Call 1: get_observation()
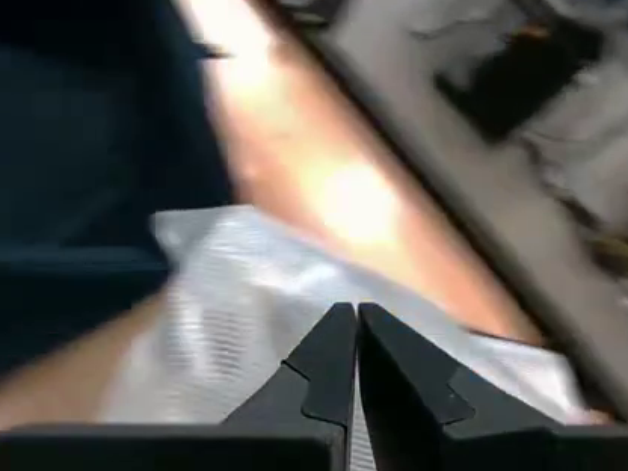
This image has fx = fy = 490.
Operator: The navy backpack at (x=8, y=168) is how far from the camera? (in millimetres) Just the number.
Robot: 267
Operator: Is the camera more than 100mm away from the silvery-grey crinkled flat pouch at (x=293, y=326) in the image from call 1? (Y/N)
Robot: Y
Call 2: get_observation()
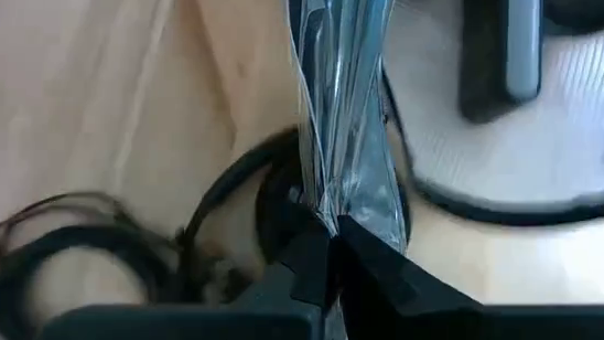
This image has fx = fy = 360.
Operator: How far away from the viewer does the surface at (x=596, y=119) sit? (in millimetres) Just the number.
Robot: 214
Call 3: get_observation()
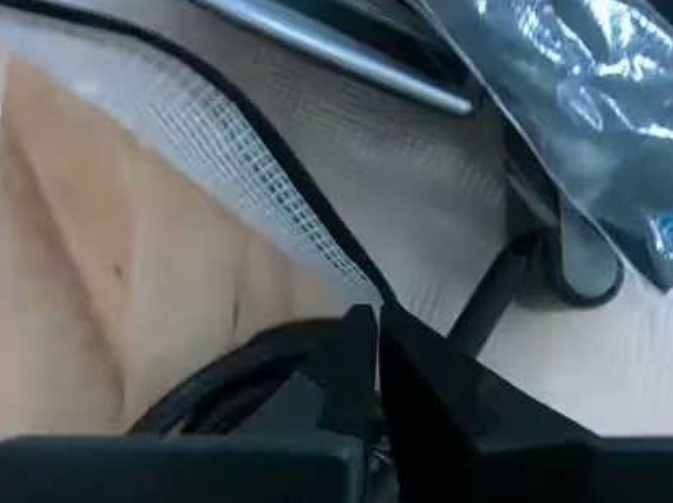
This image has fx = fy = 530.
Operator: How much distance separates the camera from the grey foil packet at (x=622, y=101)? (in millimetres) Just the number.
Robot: 127
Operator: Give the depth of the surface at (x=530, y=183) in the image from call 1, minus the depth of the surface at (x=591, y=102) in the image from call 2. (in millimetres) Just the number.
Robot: 2150
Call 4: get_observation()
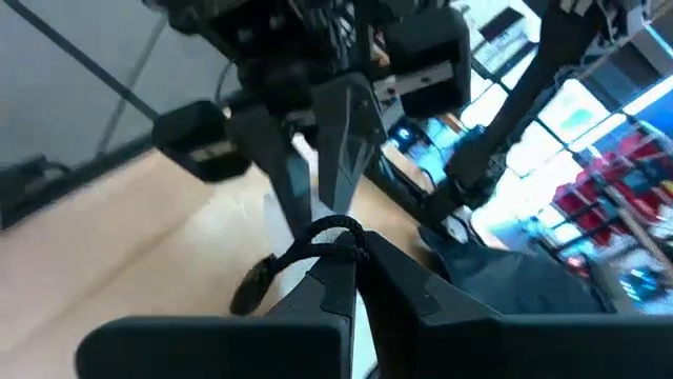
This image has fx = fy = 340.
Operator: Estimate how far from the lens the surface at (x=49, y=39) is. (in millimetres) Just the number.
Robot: 1546
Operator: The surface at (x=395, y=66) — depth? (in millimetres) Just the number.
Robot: 184
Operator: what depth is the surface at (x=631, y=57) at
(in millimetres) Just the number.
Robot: 4271
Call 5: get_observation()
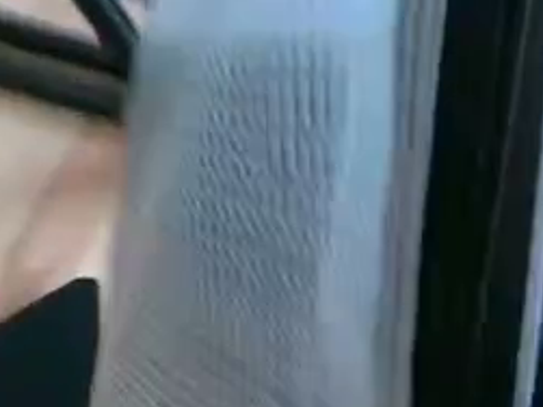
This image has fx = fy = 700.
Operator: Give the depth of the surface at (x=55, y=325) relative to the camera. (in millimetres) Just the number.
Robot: 85
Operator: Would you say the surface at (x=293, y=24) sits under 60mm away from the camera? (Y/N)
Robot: N
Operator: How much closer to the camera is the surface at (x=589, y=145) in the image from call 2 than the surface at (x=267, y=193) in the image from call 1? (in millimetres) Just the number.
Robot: 132
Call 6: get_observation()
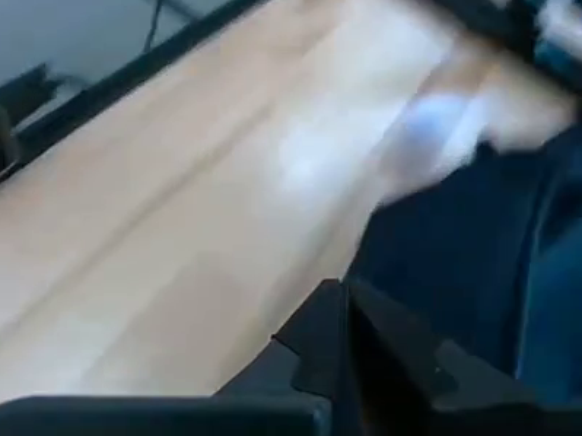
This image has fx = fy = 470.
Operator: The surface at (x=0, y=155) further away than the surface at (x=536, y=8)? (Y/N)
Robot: N
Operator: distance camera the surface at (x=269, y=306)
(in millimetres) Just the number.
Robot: 280
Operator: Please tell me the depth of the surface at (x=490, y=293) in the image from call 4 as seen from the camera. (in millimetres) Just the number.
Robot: 480
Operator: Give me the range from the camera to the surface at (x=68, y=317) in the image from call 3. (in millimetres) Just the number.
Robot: 170
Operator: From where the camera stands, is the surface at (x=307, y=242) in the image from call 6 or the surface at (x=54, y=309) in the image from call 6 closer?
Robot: surface at (x=54, y=309) in the image from call 6
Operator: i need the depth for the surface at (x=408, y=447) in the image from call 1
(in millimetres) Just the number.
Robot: 68
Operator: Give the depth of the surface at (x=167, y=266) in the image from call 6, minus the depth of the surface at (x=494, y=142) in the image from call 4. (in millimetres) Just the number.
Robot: -220
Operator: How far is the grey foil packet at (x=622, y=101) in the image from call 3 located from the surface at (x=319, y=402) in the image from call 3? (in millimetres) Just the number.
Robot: 109
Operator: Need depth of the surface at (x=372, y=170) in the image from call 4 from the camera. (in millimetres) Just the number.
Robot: 571
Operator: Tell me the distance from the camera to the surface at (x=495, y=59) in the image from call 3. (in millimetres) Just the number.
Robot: 128
